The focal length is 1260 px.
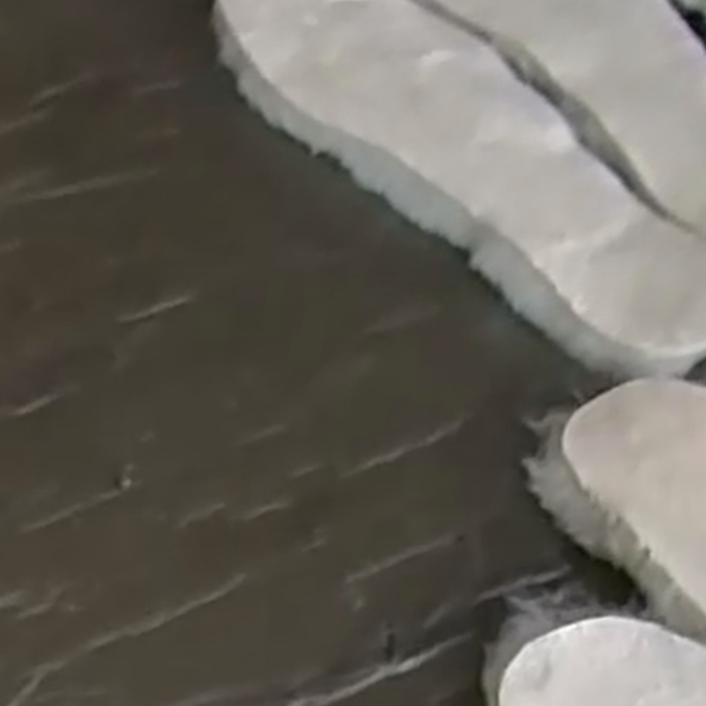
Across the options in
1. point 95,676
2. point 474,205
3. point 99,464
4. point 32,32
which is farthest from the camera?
point 32,32

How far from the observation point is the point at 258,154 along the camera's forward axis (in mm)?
505

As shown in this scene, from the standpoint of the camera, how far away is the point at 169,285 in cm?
45.6

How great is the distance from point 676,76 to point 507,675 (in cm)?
27.1

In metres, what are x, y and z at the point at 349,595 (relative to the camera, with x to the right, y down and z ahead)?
(-0.001, 0.074, 0.384)

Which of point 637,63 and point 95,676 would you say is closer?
point 95,676

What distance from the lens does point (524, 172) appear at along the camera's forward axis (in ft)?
1.600

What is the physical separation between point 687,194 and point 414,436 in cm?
14.8

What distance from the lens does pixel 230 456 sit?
410mm

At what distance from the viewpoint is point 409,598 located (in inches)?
15.20

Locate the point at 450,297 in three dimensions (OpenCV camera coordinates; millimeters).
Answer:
(35, -20, 460)

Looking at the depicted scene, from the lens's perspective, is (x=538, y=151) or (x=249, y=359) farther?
(x=538, y=151)

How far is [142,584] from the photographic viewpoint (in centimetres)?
38.1

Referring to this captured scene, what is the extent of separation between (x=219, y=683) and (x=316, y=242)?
0.180m

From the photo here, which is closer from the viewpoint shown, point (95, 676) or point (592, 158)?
point (95, 676)

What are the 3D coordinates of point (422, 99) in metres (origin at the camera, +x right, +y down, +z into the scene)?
(0.028, -0.101, 0.509)

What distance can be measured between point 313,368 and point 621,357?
0.105 metres

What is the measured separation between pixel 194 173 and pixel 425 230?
0.094 metres

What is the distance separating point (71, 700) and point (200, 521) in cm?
6.9

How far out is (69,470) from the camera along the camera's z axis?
40.2cm

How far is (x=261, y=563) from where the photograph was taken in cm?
38.8

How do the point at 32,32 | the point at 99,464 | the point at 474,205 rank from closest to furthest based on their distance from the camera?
the point at 99,464, the point at 474,205, the point at 32,32

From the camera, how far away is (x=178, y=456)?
40.9 cm
